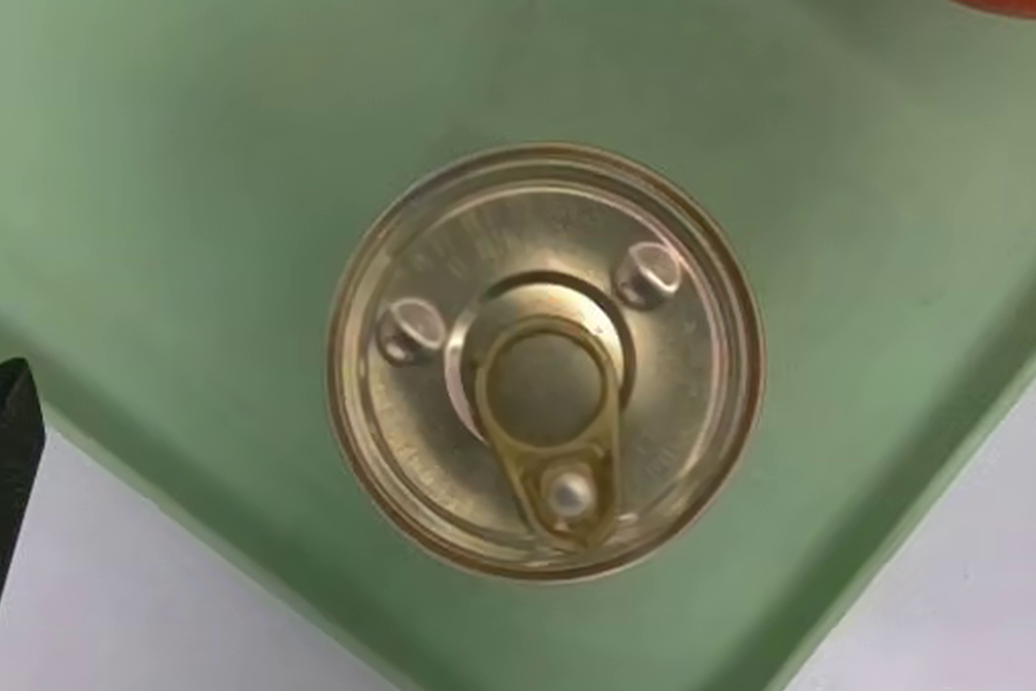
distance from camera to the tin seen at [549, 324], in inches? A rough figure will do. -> 8 inches
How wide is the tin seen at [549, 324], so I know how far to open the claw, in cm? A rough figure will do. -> 6 centimeters
